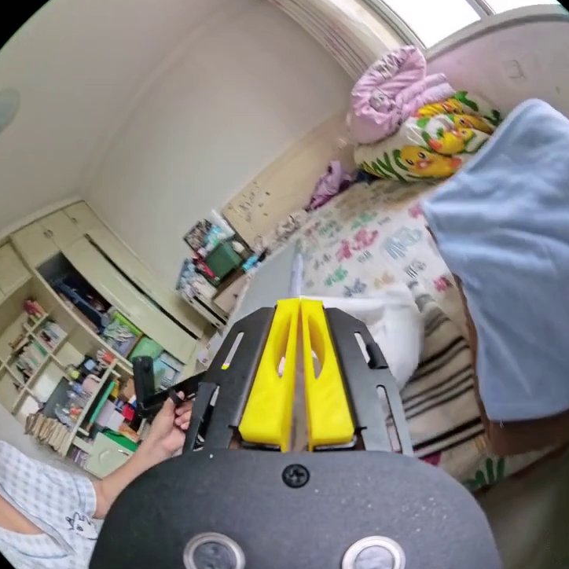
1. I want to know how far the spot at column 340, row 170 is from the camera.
The spot at column 340, row 170 has a depth from the camera of 6.2 ft.
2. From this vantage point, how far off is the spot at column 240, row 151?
From the viewpoint of this photo, the spot at column 240, row 151 is 7.4 ft away.
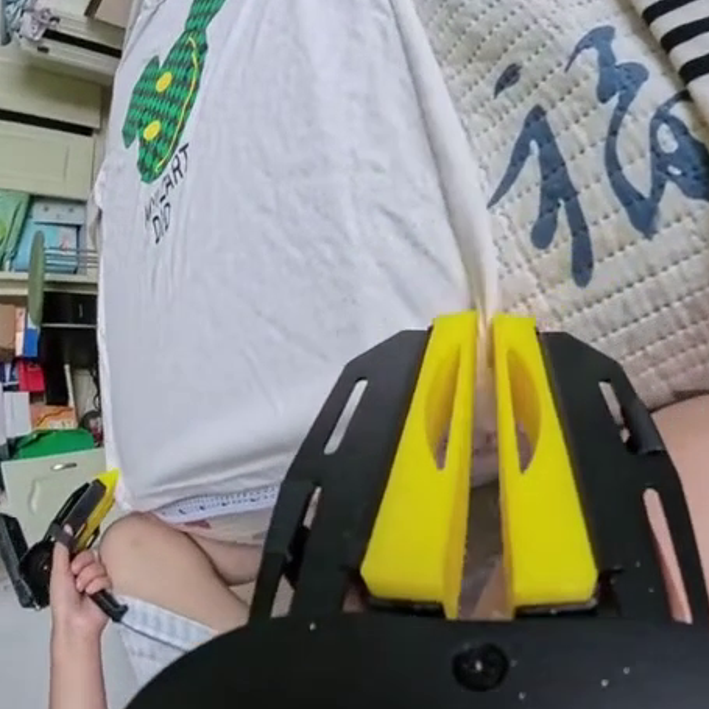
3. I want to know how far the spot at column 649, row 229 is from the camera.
The spot at column 649, row 229 has a depth from the camera of 0.4 ft.
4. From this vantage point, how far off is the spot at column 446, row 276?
From the viewpoint of this photo, the spot at column 446, row 276 is 0.6 ft away.
